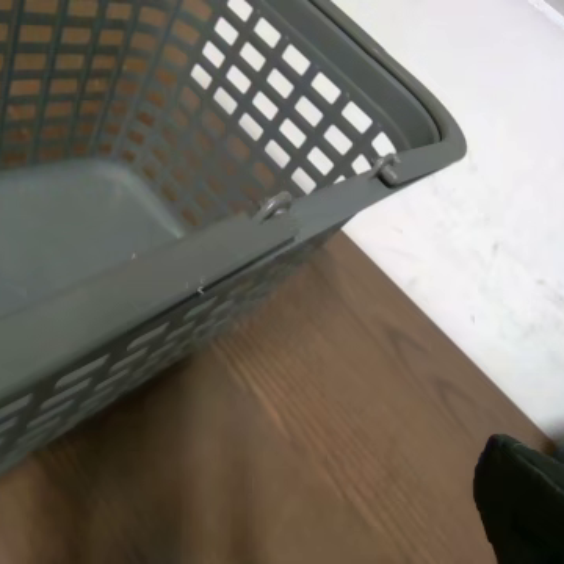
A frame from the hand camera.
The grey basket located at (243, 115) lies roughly 15.3 inches from the fingertips.
